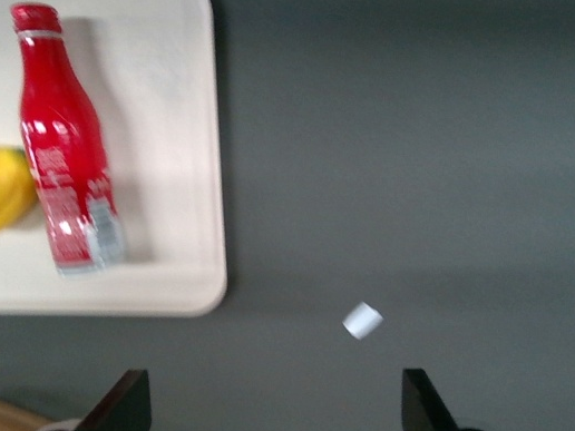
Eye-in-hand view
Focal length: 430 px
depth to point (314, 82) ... 33.3 centimetres.
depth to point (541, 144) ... 33.5 centimetres.
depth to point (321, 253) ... 36.1 centimetres.
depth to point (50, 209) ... 30.3 centimetres.
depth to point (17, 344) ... 39.2 centimetres.
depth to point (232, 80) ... 33.5 centimetres.
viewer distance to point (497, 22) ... 31.8 centimetres.
